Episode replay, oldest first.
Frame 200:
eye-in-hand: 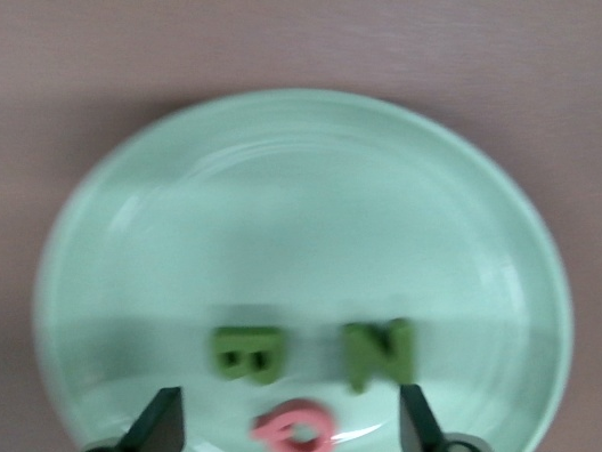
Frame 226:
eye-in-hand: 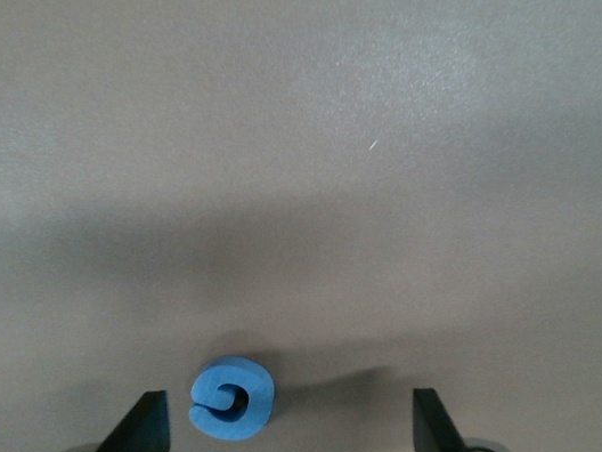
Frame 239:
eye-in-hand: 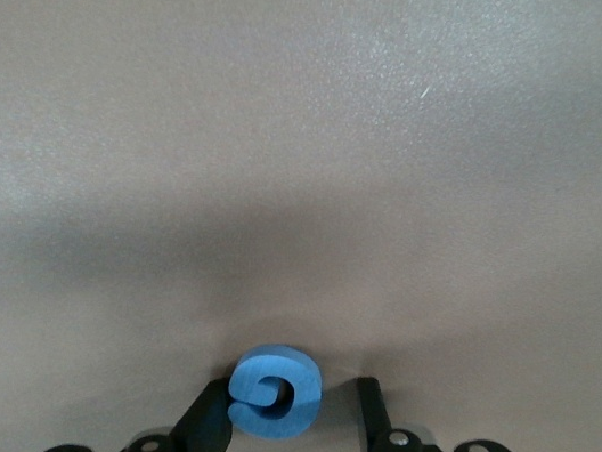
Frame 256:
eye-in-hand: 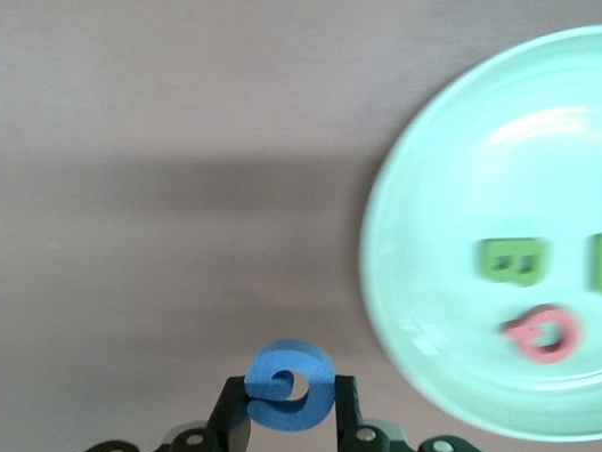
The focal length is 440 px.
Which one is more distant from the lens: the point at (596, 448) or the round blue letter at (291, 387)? The point at (596, 448)
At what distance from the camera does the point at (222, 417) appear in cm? ~12.9 cm
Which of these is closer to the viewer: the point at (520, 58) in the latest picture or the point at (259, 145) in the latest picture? The point at (520, 58) in the latest picture
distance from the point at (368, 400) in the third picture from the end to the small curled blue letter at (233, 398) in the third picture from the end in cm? ~5.3 cm
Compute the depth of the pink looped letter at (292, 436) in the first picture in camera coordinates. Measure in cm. ~19.8 cm
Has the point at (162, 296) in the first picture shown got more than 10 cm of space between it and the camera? Yes
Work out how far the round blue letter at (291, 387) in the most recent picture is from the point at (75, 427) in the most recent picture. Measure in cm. ~21.2 cm
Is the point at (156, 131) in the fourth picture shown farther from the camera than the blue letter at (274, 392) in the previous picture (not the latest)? Yes
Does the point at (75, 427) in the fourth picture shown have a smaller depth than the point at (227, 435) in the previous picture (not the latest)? No
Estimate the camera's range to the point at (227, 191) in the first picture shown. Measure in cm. ~17.1 cm
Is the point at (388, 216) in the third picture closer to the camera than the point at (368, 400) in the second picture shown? Yes
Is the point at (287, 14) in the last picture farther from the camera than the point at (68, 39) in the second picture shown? Yes
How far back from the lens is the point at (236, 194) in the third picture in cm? ~14.2 cm
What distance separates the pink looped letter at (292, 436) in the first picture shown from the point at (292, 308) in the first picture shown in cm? ~6.3 cm
